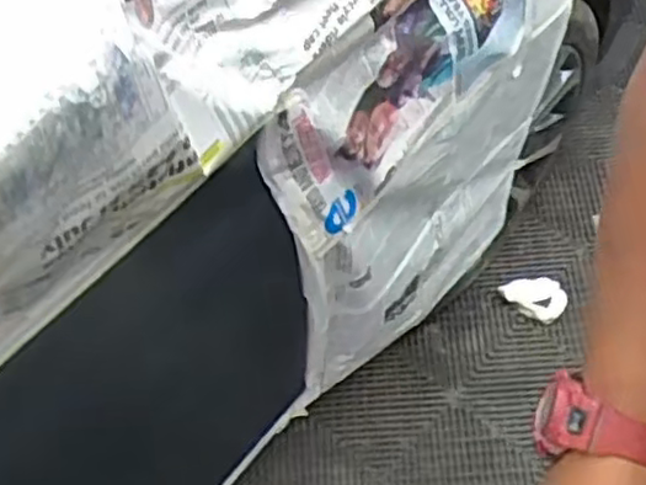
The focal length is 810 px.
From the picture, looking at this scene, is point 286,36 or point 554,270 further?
point 554,270

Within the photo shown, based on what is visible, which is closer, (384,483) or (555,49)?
(555,49)

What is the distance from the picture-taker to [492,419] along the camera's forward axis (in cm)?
147.4

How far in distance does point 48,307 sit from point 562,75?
97.0 centimetres

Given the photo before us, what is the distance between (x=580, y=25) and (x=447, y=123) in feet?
1.341

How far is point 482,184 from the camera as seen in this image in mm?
1315

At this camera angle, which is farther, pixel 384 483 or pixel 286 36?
pixel 384 483

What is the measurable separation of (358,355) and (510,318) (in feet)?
1.417

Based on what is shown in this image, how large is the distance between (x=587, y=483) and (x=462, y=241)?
95.4 centimetres

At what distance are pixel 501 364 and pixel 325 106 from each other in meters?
0.911

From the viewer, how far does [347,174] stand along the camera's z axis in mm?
857

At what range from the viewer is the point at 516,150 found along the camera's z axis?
1359 millimetres

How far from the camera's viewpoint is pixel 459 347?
153.7 centimetres

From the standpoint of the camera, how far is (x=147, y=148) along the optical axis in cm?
53.5

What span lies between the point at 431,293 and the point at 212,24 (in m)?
0.847

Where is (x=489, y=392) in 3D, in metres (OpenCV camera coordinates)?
(0.310, 0.279, 1.505)

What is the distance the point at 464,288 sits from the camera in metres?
1.549

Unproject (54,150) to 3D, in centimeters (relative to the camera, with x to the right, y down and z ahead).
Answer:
(-14.7, -5.0, 45.5)

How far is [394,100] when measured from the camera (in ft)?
2.820

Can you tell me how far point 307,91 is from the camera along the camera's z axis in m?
0.730

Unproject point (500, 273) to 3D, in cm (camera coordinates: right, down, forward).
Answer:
(34.4, 6.1, 156.8)

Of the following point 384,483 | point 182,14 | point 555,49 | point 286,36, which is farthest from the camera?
point 384,483

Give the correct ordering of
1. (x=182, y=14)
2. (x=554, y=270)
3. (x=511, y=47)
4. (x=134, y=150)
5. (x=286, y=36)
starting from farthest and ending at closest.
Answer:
(x=554, y=270)
(x=511, y=47)
(x=286, y=36)
(x=182, y=14)
(x=134, y=150)
